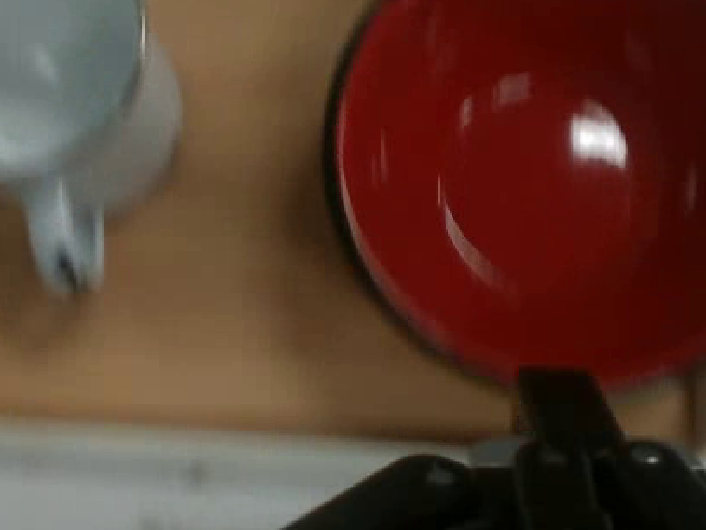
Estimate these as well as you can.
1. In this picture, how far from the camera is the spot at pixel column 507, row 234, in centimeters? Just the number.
37.5
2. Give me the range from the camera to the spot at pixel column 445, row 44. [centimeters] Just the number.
36.5
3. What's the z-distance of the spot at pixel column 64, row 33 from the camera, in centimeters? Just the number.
31.2
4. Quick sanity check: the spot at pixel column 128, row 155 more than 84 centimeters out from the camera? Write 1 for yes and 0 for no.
0
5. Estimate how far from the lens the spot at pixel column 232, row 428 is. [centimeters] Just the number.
37.2
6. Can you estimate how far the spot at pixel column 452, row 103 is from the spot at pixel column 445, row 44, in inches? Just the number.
0.9
